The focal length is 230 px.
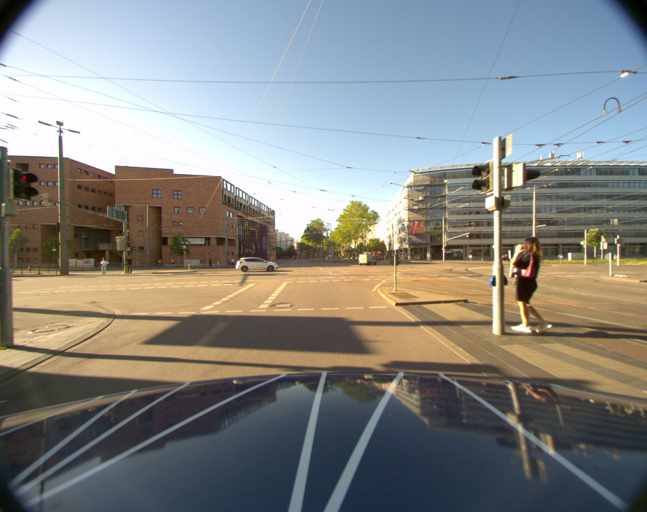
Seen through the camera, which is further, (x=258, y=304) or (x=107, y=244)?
(x=107, y=244)

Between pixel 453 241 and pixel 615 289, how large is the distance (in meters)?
56.4

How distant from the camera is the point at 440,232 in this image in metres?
63.1

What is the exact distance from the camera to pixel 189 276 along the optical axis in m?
19.1

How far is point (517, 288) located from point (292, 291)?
8.32 m

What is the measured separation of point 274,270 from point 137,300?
1570 centimetres

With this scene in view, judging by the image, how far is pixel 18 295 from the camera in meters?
11.6

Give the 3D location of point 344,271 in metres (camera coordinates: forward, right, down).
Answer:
(22.64, 1.96, 1.32)

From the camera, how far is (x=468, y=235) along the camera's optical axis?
51.0 metres

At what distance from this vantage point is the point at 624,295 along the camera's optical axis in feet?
28.3

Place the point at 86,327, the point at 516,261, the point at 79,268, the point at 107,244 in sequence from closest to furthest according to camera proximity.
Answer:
1. the point at 516,261
2. the point at 86,327
3. the point at 79,268
4. the point at 107,244

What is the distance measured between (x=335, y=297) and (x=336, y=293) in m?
1.05

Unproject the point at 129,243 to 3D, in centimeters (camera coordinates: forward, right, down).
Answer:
(2307, -1986, -152)

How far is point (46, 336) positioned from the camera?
5181 mm

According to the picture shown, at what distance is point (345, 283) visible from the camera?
1331 centimetres

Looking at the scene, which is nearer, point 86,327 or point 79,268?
point 86,327

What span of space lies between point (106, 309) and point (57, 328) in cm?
255

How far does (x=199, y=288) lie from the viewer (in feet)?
41.7

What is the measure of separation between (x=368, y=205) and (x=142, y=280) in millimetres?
71866

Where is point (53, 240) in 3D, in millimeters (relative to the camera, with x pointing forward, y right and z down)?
(41221, -49310, -3319)

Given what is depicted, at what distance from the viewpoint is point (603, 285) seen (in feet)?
37.2

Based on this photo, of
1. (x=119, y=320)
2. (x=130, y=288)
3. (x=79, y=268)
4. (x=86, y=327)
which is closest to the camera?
(x=86, y=327)
